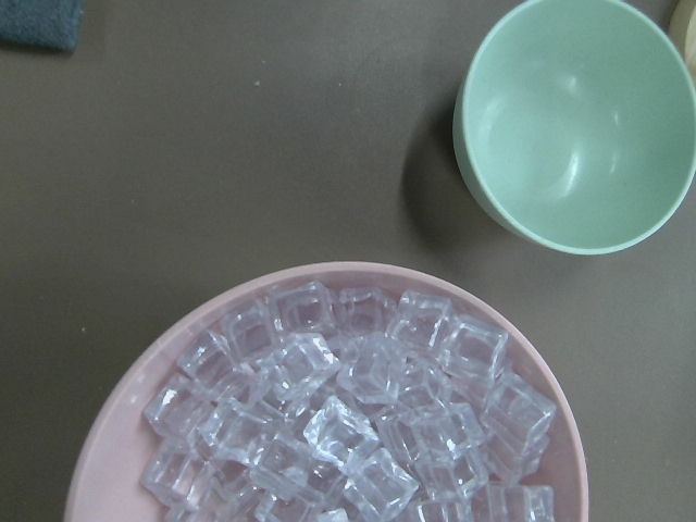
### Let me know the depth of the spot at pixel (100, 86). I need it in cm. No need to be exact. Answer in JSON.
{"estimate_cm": 27}

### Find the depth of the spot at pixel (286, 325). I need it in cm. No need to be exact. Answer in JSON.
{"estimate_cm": 22}

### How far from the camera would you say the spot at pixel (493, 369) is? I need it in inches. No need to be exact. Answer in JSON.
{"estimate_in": 8}

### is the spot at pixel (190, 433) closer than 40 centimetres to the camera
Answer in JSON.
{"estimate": true}

